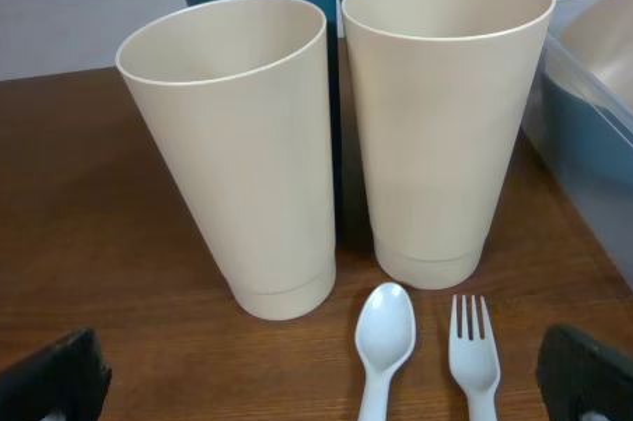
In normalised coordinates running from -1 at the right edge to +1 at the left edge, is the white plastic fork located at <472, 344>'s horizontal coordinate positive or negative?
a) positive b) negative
b) negative
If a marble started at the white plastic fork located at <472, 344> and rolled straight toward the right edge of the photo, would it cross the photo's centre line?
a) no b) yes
a) no
